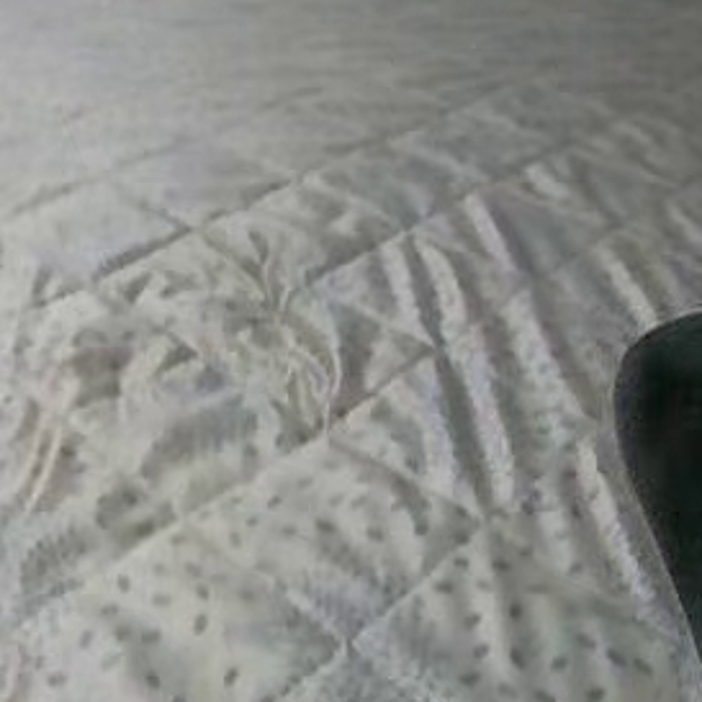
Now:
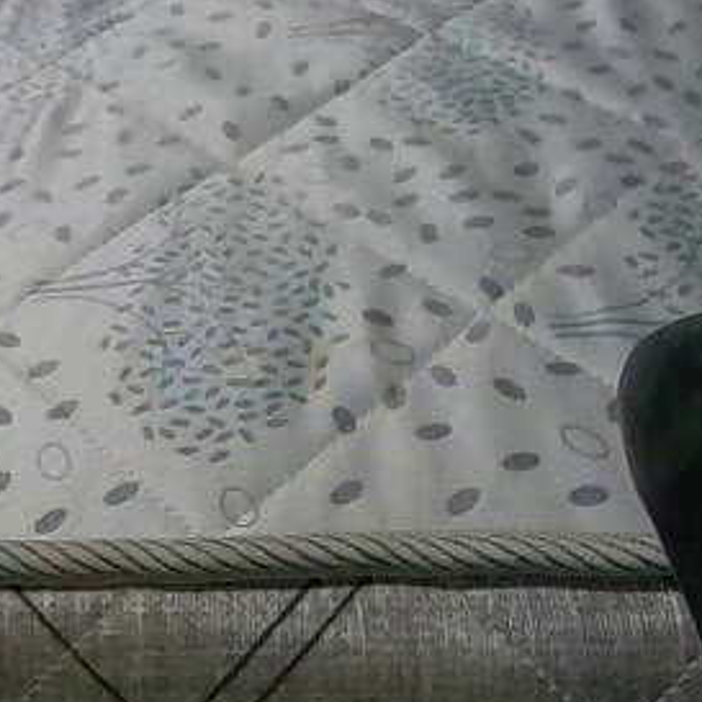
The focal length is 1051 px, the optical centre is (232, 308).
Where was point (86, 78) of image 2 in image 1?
[36, 663]
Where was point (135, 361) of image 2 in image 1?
out of view
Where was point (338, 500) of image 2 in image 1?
out of view
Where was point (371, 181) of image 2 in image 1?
out of view
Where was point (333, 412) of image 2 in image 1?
out of view
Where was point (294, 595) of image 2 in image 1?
out of view
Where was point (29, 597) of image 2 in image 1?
out of view
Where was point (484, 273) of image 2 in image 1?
out of view
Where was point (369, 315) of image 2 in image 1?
out of view
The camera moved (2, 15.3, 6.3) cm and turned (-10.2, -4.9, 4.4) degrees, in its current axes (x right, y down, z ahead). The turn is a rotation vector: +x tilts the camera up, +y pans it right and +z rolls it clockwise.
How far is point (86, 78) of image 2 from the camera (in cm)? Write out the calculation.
Match in image 1: (36, 663)
Lens distortion: small
With the camera's turn undone = (36, 663) rotated by (10.2, 4.9, -4.4) degrees = (154, 471)
Disparity in y = 471 - 78 = 393 px
Pixels from centre = 471 - 308 = 163 px
Depth = (focal length * move down - pixels from centre * move ahead) / disparity = (1051 * 15.3 - 163 * 6.3) / 393 = (16080.3 - 1026.9) / 393 = 15053.4 / 393 = 38.3 cm
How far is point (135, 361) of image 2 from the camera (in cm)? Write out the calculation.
Match in image 1: out of view, so can't triangulate
Estimated depth ~ 28.2 cm
